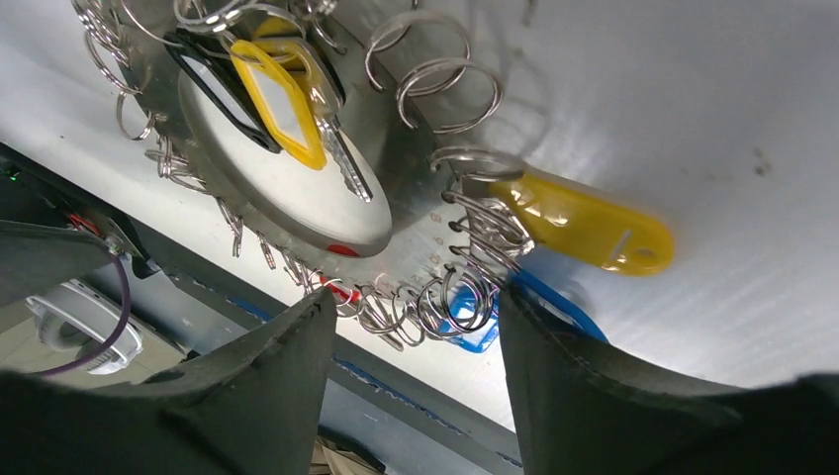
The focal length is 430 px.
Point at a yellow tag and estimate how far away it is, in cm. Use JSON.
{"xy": [593, 230], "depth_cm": 10.8}
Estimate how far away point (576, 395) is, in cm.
7.5
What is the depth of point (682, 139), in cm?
8.1
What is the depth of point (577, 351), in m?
0.086
